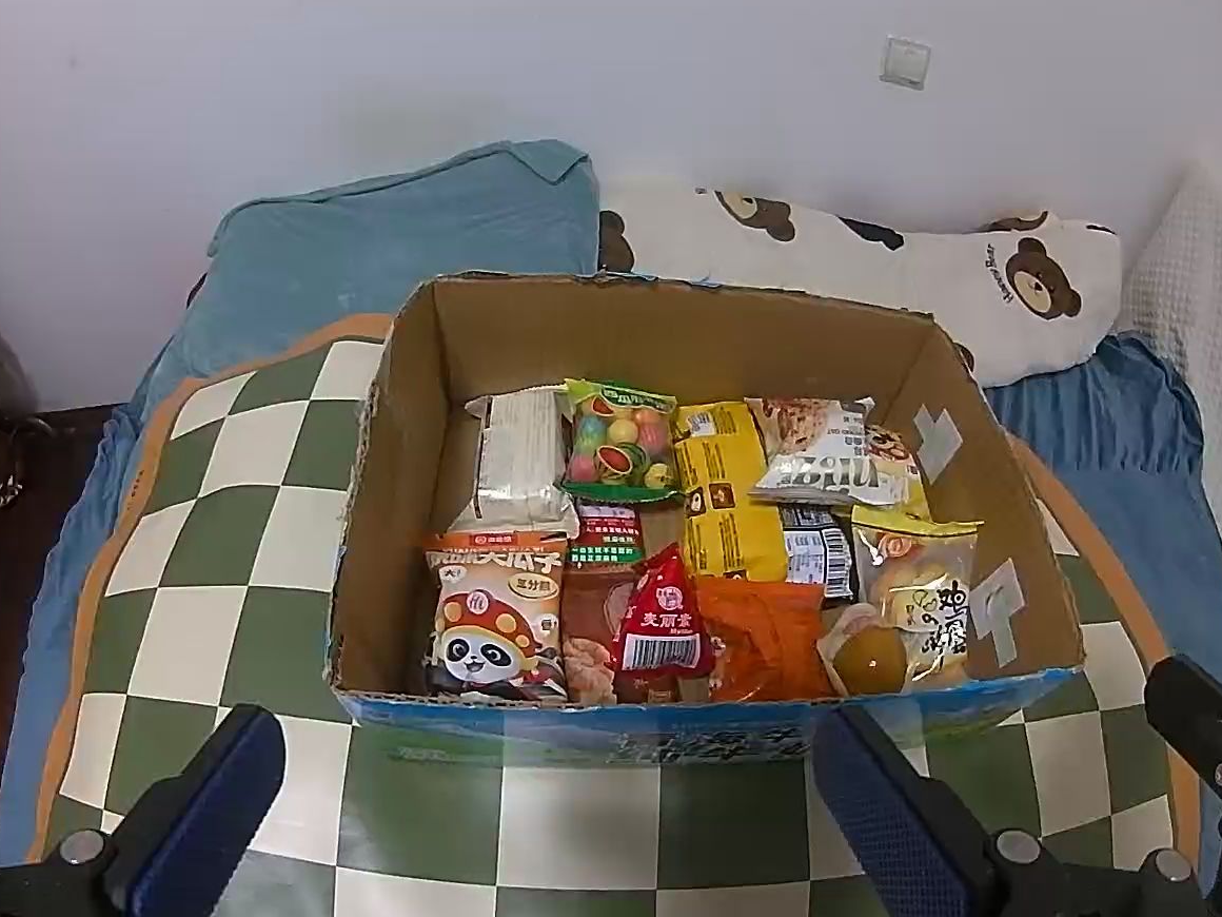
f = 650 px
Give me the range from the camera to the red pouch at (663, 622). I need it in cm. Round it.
Somewhere near 30 centimeters.
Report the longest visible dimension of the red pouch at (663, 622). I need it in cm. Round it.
Roughly 6 centimeters at its longest.
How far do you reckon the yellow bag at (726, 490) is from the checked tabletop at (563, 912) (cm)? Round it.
Looks like 25 centimeters.
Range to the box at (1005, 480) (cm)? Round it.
Maybe 30 centimeters.
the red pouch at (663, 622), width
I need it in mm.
That'd be about 38 millimeters.
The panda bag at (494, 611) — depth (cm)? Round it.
It's roughly 33 centimeters from the lens.
